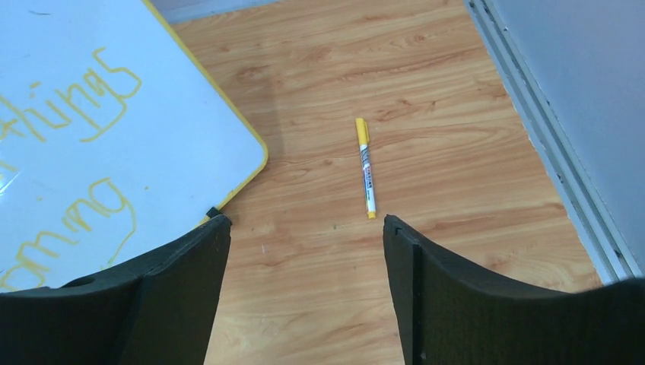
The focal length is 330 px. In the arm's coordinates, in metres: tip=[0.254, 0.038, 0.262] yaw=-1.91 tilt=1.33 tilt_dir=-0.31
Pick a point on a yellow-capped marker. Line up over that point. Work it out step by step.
Yellow-capped marker: at (365, 167)
Where the gripper would land: (344, 294)
Offset right in the picture ~ 0.033 m
Offset up in the picture ~ 0.152 m
Picture right, in the arm's axes = (cos(yaw), sin(yaw)) = (cos(-1.91), sin(-1.91)) = (-0.333, -0.943)
Picture up, in the arm's axes = (-sin(yaw), cos(yaw)) = (0.943, -0.333)
Move = offset right * picture right + offset up * picture up = 0.033 * (-0.333, -0.943) + 0.152 * (0.943, -0.333) = (0.132, -0.082) m
Goal = tip + move = (0.254, 0.038) + (0.132, -0.082) = (0.386, -0.044) m
Distance to move = sqrt(0.132**2 + (-0.082)**2) = 0.155 m
Lined up before moving (within 0.02 m)? 0.155 >= 0.02, so no
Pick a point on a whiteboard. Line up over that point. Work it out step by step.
Whiteboard: at (91, 138)
Where the gripper would land: (344, 294)
Offset right in the picture ~ -0.230 m
Offset up in the picture ~ 0.128 m
Picture right, in the arm's axes = (cos(yaw), sin(yaw)) = (cos(-1.91), sin(-1.91)) = (-0.333, -0.943)
Picture up, in the arm's axes = (-sin(yaw), cos(yaw)) = (0.943, -0.333)
Move = offset right * picture right + offset up * picture up = -0.230 * (-0.333, -0.943) + 0.128 * (0.943, -0.333) = (0.197, 0.174) m
Goal = tip + move = (0.254, 0.038) + (0.197, 0.174) = (0.451, 0.212) m
Distance to move = sqrt(0.197**2 + 0.174**2) = 0.263 m
Lined up before moving (within 0.02 m)? 0.263 >= 0.02, so no
